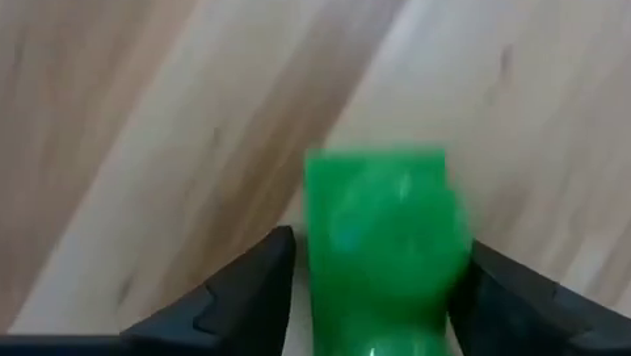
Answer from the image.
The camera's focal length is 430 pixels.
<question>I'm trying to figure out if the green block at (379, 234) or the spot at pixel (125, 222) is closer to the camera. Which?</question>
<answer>The closer one is the green block at (379, 234).</answer>
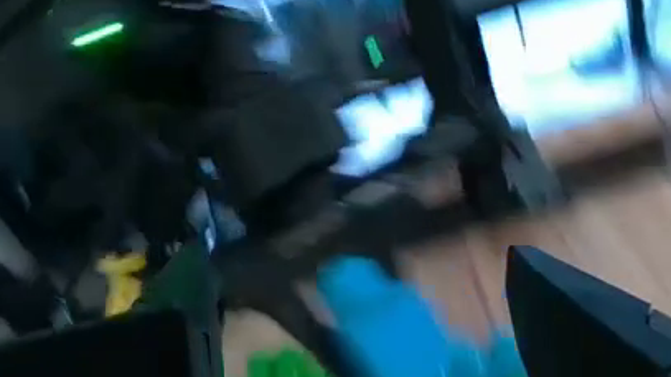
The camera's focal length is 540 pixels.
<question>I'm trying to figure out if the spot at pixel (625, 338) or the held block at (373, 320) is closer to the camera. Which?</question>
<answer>The closer one is the spot at pixel (625, 338).</answer>
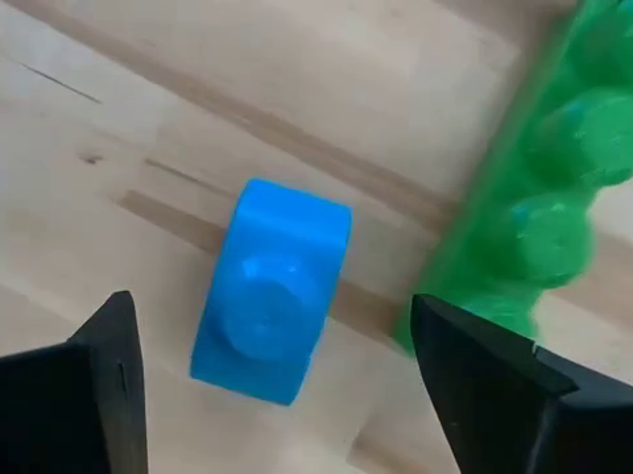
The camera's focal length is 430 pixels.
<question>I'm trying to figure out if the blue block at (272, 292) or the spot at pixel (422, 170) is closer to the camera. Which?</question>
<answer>The closer one is the blue block at (272, 292).</answer>
